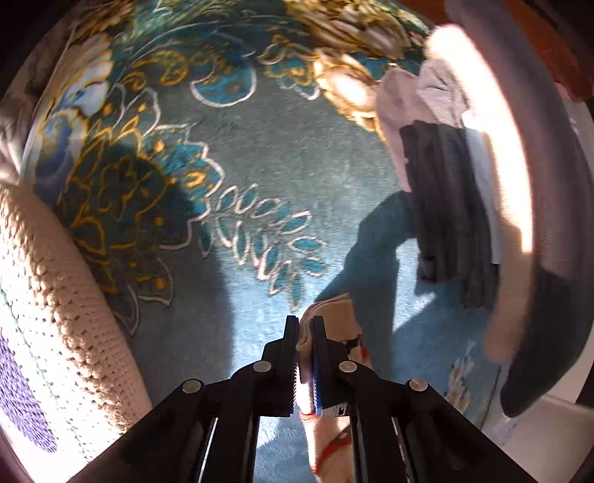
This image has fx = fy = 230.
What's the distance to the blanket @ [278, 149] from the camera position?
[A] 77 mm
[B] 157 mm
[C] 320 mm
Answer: B
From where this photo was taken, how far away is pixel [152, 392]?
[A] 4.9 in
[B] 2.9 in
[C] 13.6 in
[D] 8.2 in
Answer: A
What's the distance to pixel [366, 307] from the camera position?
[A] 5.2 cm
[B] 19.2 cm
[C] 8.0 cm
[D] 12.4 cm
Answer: B
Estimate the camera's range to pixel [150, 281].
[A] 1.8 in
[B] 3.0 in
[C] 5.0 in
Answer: C
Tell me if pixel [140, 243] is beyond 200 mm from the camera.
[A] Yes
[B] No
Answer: B
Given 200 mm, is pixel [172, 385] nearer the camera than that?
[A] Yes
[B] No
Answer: A
